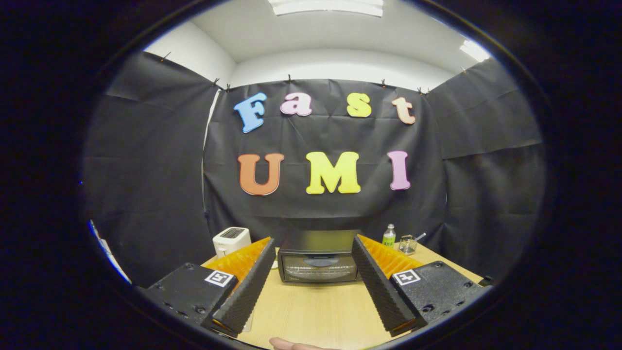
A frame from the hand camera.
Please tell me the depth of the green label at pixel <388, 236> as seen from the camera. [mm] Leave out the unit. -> 648
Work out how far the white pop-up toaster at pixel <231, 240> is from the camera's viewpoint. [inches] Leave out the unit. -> 21.5
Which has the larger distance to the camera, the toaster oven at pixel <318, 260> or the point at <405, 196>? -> point at <405, 196>
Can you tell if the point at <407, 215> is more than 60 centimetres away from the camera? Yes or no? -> yes
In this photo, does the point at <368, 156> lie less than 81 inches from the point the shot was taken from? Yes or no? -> yes
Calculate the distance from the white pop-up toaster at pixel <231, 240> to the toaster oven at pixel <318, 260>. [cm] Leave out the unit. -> 36.6
